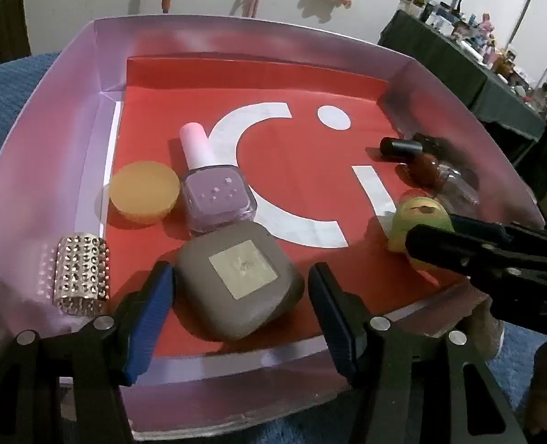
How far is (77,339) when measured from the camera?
60 mm

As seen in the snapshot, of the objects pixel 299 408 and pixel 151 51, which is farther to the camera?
pixel 151 51

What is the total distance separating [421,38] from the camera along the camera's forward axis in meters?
0.998

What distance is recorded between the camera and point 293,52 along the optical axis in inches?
8.25

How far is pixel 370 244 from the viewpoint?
17.1cm

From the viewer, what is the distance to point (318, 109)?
23.7 centimetres

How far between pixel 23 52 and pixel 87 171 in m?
1.327

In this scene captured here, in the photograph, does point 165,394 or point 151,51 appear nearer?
point 165,394

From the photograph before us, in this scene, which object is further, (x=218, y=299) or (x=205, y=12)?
(x=205, y=12)

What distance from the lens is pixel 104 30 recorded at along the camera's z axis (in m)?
0.139

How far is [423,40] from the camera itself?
993 millimetres

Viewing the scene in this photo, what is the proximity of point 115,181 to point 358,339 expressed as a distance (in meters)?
0.130

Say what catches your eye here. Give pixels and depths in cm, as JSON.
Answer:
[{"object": "brown compact case", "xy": [239, 285], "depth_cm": 11.1}, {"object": "studded gold cylinder", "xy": [81, 274], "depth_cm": 8.9}, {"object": "toy", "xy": [417, 219], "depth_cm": 15.4}, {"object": "orange round lid", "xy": [145, 197], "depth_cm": 12.7}, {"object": "pink tray", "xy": [29, 160], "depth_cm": 7.9}, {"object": "purple polish bottle", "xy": [215, 188], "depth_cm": 13.7}]

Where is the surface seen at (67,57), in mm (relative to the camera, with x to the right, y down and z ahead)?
(-112, -90, 104)

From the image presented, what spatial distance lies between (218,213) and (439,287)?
0.508 feet

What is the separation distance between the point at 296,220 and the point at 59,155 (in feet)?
0.453

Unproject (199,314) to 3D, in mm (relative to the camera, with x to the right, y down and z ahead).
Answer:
(-29, 38, 108)

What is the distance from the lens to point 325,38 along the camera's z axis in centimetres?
20.5
